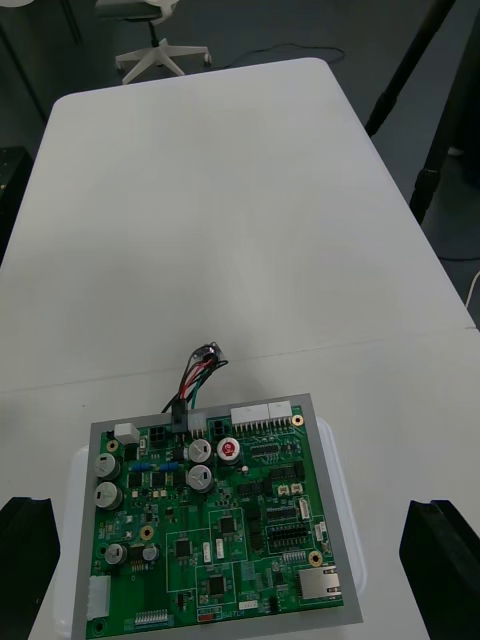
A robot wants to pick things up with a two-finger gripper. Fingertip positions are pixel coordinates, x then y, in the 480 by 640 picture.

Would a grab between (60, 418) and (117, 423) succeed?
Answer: No

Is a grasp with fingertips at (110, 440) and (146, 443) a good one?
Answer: Yes

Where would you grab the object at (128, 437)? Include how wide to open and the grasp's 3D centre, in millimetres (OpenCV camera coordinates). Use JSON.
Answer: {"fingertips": [[109, 433], [149, 439]], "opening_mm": 36, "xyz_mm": [-88, 97, 328]}

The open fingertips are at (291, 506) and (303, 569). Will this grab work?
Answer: No

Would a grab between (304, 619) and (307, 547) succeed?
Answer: Yes

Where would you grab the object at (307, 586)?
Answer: [[312, 549], [326, 620]]

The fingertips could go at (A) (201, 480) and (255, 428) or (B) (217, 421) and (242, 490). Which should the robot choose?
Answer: B

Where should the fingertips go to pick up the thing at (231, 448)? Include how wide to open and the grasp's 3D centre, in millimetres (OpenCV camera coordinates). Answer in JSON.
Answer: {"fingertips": [[223, 428], [236, 481]], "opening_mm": 43, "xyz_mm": [-4, 106, 314]}

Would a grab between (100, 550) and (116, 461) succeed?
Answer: No

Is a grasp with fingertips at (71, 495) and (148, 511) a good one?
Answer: Yes

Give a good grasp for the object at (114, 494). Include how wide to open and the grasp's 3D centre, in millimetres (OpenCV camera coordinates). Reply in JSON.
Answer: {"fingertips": [[92, 508], [129, 486]], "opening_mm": 31, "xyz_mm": [-96, 137, 304]}

